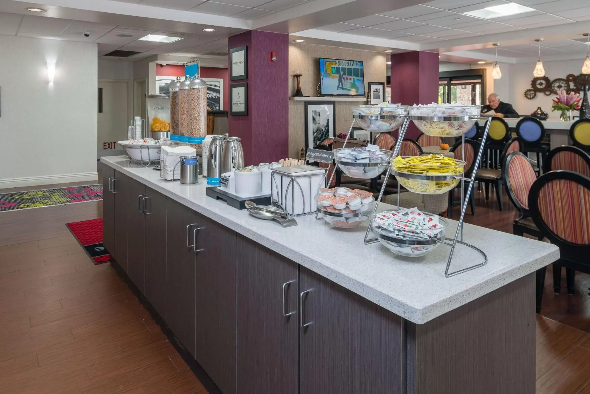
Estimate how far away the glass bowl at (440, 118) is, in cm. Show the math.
Edges: (408, 114), (479, 116)
Actual size ≈ 22.2 cm
Size in the image = sqrt((479 - 408)^2 + (116 - 114)^2) = 71 px
Focal length ≈ 440 px
Depth = focal length * actual size / size in the image = 440 * 22.2 / 71 = 137.6 cm
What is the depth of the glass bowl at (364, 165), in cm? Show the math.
Edges: (335, 161), (389, 161)
Actual size ≈ 19.2 cm
Size in the image = 389 - 335 = 54 px
Depth = focal length * actual size / size in the image = 440 * 19.2 / 54 = 156.4 cm
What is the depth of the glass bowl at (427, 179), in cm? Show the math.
Edges: (391, 172), (463, 172)
Actual size ≈ 21.6 cm
Size in the image = 463 - 391 = 72 px
Depth = focal length * actual size / size in the image = 440 * 21.6 / 72 = 132.0 cm
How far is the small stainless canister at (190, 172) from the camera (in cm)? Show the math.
Edges: (189, 156), (189, 184)
Actual size ≈ 16.7 cm
Size in the image = 184 - 156 = 28 px
Depth = focal length * actual size / size in the image = 440 * 16.7 / 28 = 262.4 cm
